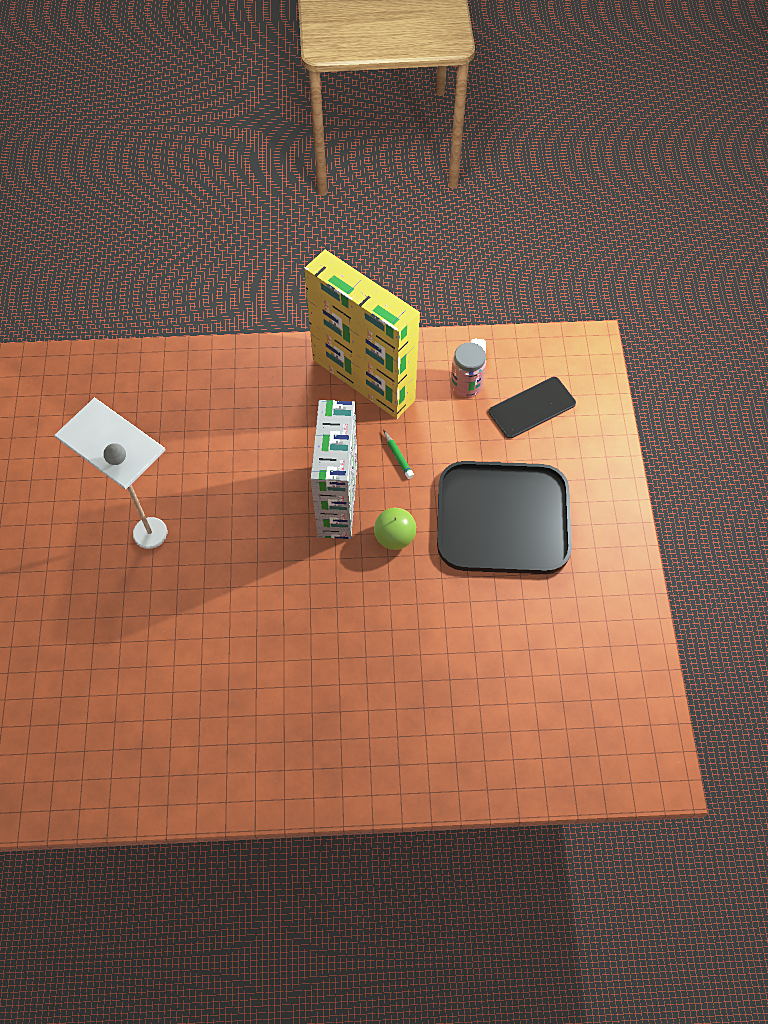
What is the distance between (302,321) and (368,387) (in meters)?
0.949

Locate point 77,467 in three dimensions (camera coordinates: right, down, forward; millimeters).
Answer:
(-558, -81, 1915)

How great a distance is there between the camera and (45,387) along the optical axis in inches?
78.50

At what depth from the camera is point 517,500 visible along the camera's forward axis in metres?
1.883

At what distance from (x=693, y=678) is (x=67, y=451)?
4.737 feet

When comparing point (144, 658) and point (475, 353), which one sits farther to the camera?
point (475, 353)

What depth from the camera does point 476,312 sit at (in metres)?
2.848

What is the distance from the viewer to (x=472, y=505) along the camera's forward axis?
187.8 centimetres

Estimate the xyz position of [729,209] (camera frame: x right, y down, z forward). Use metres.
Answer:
(0.991, -0.868, 3.018)

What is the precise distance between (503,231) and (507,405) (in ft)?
3.862

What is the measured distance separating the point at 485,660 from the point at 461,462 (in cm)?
37.1

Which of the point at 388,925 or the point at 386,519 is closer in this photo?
the point at 386,519

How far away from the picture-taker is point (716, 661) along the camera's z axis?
2.400m

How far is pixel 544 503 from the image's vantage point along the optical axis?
6.169ft

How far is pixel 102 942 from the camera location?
2126mm

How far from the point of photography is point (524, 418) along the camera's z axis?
1956 mm

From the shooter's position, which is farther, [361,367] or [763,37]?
[763,37]
